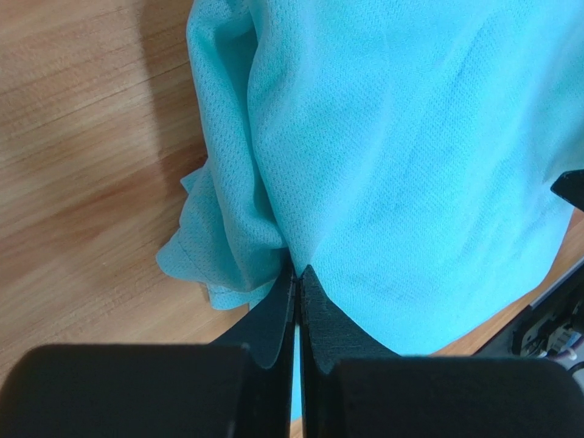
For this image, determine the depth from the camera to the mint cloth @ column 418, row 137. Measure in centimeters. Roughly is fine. 16cm
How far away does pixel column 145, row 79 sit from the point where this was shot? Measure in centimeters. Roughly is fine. 12cm
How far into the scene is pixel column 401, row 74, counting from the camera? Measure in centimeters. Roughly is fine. 15cm
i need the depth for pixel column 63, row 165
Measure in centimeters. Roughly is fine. 12cm
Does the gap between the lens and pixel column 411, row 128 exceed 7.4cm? Yep
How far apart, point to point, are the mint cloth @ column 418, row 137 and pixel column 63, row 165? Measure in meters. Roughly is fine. 0.13m
